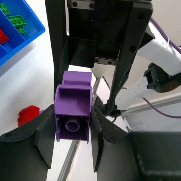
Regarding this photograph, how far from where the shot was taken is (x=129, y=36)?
16.5 centimetres

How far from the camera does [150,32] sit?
0.992 ft

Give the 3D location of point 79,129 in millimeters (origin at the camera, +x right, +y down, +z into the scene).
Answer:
(-11, 39, 149)

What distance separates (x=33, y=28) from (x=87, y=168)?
523mm

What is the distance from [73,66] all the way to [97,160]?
0.657 m

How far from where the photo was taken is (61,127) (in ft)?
0.488

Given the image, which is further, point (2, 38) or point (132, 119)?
point (132, 119)

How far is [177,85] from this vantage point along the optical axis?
45.4 centimetres

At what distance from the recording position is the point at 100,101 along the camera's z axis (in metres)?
0.828

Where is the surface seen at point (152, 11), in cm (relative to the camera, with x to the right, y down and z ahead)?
(6.1, -7.8, 15.1)

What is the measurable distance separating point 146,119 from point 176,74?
0.792m

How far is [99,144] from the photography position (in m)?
0.077

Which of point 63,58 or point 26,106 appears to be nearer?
point 63,58

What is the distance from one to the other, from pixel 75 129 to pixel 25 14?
434 millimetres

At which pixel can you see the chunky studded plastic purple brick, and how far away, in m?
(72, 113), 0.128 m

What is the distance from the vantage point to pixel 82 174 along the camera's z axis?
1.682 feet

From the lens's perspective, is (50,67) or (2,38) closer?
(2,38)

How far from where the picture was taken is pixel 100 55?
226 mm
